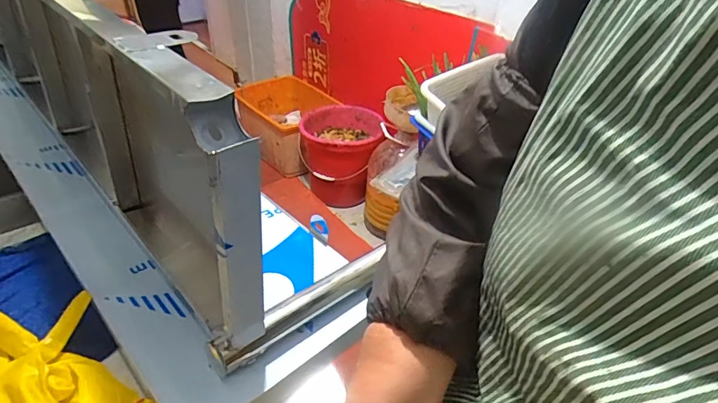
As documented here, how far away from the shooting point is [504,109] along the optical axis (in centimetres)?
28.7

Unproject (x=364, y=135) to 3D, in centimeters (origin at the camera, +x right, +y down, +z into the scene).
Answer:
(2.7, -29.8, 194.1)

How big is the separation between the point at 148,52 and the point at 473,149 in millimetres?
287

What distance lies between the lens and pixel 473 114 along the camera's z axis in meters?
0.309

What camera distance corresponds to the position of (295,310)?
1.590 feet

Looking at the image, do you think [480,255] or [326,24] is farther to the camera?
[326,24]

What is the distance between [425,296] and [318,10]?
1.772 m

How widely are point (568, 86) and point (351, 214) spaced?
1.660 m

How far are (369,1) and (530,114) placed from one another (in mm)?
1874

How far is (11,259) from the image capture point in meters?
0.598

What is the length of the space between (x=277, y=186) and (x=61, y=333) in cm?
164.3

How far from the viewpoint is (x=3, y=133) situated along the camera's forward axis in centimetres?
79.2

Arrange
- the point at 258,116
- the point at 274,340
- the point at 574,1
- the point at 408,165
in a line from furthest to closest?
the point at 258,116
the point at 408,165
the point at 274,340
the point at 574,1

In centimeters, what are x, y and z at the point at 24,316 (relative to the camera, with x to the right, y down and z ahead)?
(-39.4, 13.6, 51.0)

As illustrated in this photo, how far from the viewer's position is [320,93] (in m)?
2.263

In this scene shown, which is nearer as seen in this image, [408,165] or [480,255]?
[480,255]

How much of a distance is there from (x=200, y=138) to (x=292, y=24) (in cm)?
165.5

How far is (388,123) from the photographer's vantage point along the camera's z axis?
158.7 cm

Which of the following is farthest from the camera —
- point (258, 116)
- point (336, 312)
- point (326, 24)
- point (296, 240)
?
point (258, 116)

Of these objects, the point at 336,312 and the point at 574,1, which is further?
the point at 336,312

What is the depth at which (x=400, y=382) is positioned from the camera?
29.4 centimetres

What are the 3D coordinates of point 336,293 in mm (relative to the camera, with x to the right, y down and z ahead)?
(-26, 110, 517)

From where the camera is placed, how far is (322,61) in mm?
2062
